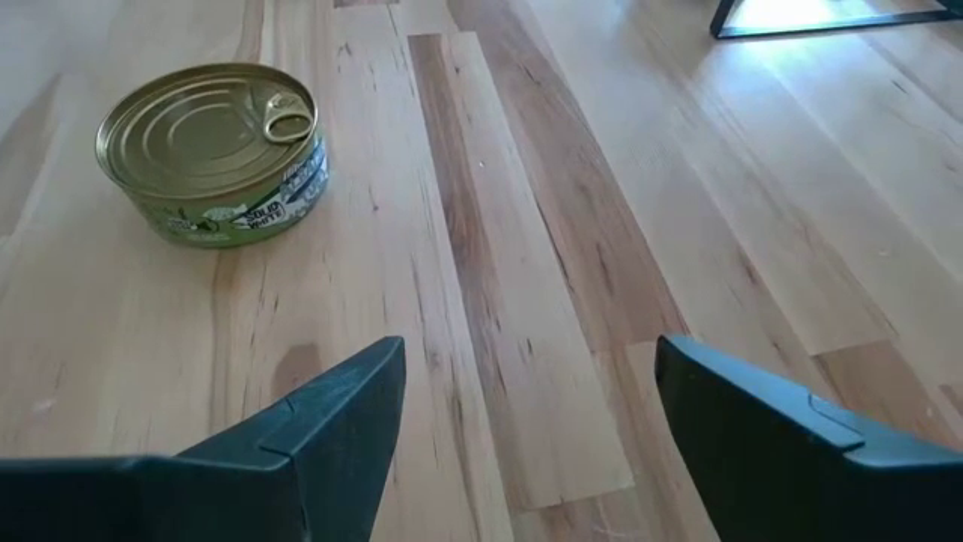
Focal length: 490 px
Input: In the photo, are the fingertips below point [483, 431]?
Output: no
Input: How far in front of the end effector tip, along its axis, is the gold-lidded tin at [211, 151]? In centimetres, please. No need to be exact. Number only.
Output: 10
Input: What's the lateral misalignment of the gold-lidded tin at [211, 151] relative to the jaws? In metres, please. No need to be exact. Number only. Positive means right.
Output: -0.12
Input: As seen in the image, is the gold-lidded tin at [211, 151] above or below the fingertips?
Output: above
